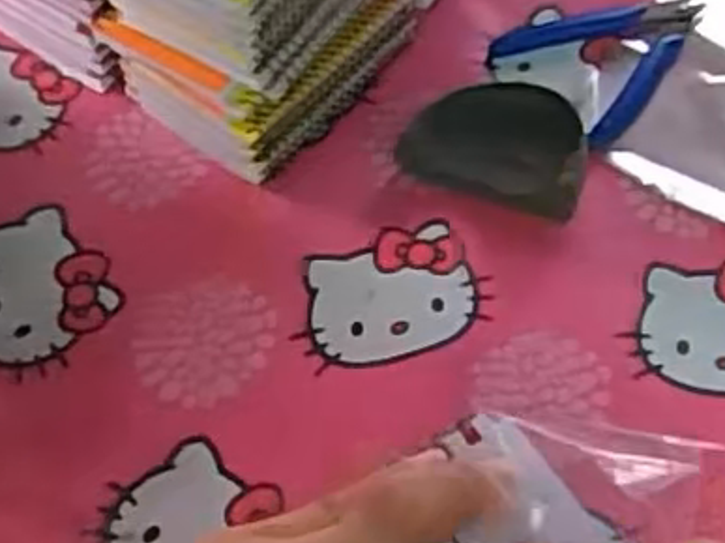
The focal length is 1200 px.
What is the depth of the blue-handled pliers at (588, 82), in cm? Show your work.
Edge pixels: (698, 4), (591, 150)
Physical span across the view ≈ 9.9 cm
Apparent span = √((698 − 591)² + (150 − 4)²) = 181 px
Depth = focal length × physical span / apparent span = 1200 × 9.9 / 181 = 65.6 cm
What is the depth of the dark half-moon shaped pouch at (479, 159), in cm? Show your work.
Edge pixels: (402, 129), (583, 183)
Physical span across the view ≈ 9.5 cm
Apparent span = √((583 − 402)² + (183 − 129)²) = 189 px
Depth = focal length × physical span / apparent span = 1200 × 9.5 / 189 = 60.3 cm
